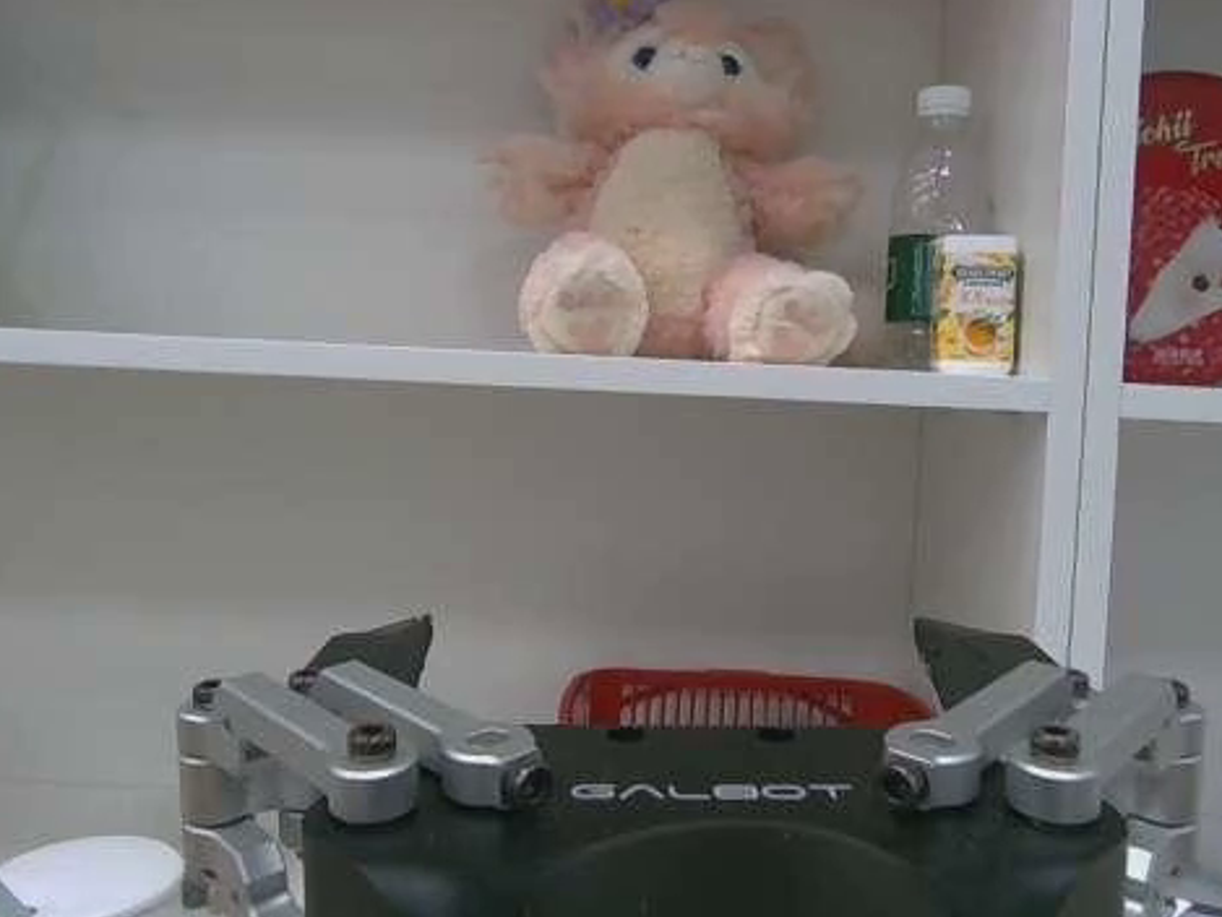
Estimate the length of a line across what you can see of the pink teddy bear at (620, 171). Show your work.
Real size ≈ 22.7 cm
Edge pixels: (493, 169), (850, 176)
Size in pixels = √((850 − 493)² + (176 − 169)²) = 357 px
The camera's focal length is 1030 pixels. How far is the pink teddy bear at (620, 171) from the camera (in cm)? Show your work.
Distance = focal length × real size ÷ size in pixels = 1030 × 22.7 ÷ 357 = 65.5 cm
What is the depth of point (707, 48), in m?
0.649
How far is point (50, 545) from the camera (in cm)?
77.0
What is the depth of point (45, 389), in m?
0.766
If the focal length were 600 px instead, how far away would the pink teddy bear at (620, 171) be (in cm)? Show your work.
Distance = focal length × real size ÷ size in pixels = 600 × 22.7 ÷ 357 = 38.2 cm
